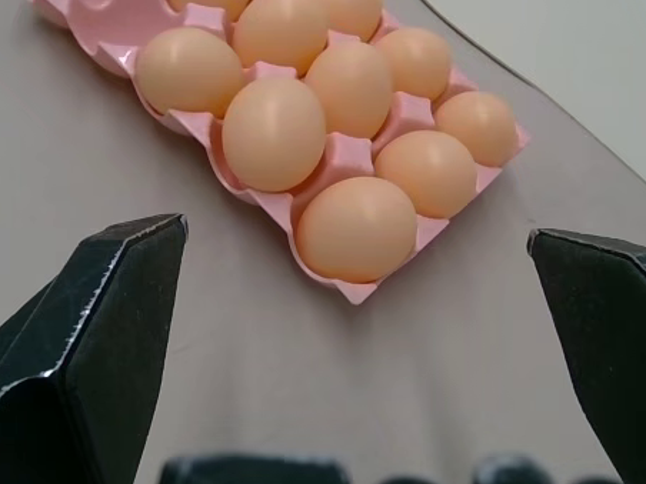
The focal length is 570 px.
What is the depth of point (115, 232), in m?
0.082
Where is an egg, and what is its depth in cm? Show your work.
Pixel: (356, 227)
Endpoints: (296, 229), (416, 229)
Size in pixels = 416 − 296 = 120 px
Real size ≈ 4.4 cm
Depth = focal length × real size / size in pixels = 570 × 4.4 / 120 = 20.9 cm
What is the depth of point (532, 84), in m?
0.347
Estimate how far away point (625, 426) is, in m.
0.075
